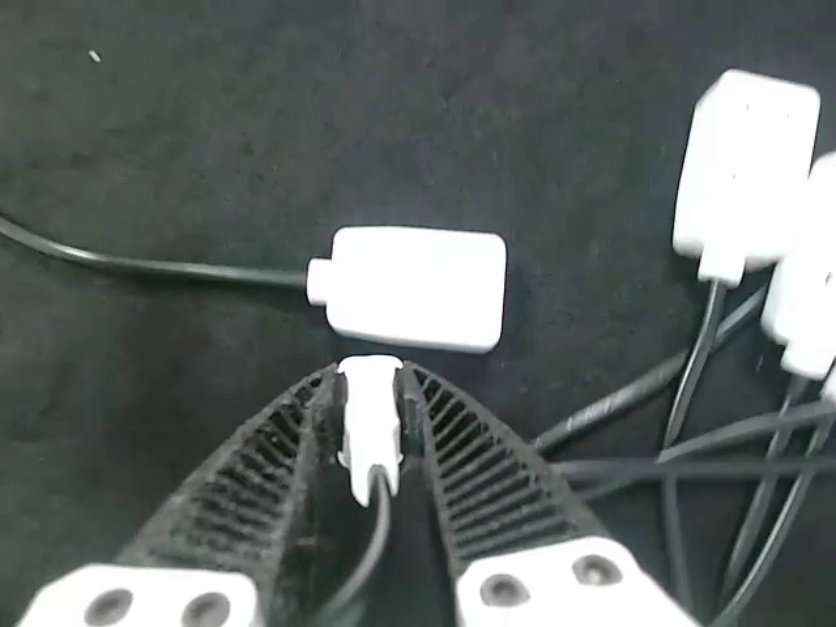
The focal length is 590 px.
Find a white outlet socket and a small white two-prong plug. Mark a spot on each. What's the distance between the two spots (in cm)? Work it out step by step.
White outlet socket: at (414, 289), depth ~ 16.9 cm
Small white two-prong plug: at (369, 423), depth ~ 12.4 cm
Offset across the image ~ 3.1 cm
Depth offset = 16.9 - 12.4 = 4.5 cm
Total distance = sqrt(offset across the image**2 + depth offset**2) = sqrt(3.1**2 + 4.5**2) = 5.5 cm
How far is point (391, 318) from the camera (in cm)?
16.8
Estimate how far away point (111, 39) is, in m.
0.209
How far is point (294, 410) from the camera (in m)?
0.115
